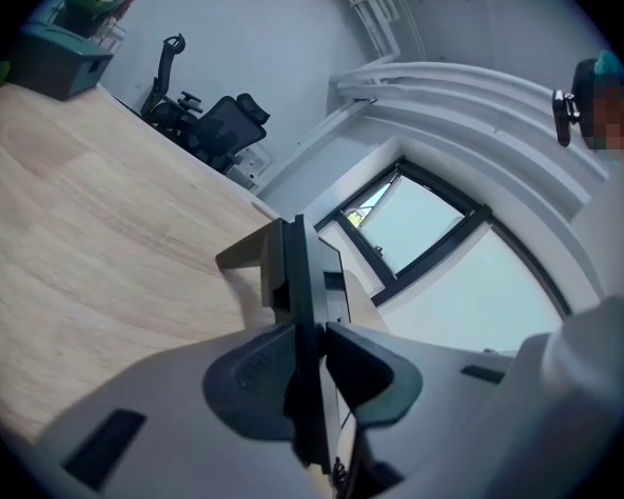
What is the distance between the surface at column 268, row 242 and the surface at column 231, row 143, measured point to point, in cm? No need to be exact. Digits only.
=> 136
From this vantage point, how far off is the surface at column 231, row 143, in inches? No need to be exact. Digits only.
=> 40
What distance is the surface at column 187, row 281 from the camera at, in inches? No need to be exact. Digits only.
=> 4
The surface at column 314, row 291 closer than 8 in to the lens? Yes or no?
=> Yes.
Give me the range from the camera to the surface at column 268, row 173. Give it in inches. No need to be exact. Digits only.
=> 65
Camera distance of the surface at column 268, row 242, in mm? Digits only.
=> 117
